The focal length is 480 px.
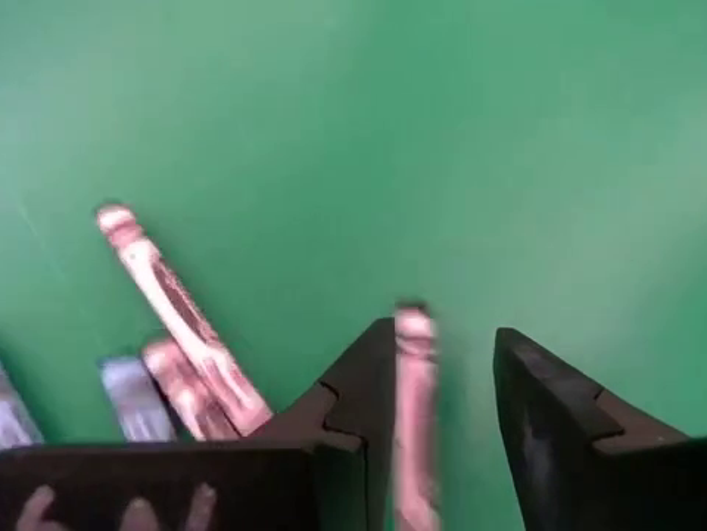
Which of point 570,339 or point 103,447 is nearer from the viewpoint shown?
point 103,447

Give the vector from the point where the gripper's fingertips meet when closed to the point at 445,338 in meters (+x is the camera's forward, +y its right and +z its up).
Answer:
(0.018, 0.003, 0.000)

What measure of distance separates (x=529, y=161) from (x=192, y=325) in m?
0.10

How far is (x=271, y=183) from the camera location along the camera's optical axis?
0.14 meters

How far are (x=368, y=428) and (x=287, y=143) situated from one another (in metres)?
0.10

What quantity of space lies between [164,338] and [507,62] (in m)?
0.13

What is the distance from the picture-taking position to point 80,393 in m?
0.12

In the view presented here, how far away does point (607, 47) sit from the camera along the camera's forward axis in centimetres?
15.6

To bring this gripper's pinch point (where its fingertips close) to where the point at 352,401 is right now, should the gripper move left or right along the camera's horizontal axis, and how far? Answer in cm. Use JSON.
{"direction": "left", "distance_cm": 2.1}

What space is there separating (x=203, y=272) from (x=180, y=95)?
0.05 m

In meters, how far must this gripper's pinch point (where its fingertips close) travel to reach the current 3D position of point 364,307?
0.03

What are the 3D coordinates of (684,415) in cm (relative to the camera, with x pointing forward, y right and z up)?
(12.2, 9.0, -4.1)

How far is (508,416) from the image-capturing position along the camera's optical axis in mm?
86

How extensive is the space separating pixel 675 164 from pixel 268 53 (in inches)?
5.20

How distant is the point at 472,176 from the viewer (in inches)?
5.50

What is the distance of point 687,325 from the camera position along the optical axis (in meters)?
0.13

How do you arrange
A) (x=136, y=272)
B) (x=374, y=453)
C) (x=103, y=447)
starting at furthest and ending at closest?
(x=136, y=272), (x=374, y=453), (x=103, y=447)

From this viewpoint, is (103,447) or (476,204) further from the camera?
(476,204)

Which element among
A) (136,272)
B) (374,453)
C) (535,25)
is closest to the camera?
(374,453)

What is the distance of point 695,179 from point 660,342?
0.06 metres

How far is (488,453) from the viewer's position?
0.387ft

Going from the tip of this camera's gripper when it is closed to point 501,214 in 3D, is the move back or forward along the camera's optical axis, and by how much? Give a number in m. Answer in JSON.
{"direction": "forward", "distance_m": 0.029}

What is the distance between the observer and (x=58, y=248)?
0.422 ft

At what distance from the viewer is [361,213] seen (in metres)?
0.14

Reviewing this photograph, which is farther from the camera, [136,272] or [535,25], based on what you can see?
[535,25]

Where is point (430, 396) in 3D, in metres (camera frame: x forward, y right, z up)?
(0.121, 0.020, -0.033)

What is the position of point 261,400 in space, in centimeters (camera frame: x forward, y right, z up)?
(11.5, -2.1, -3.2)
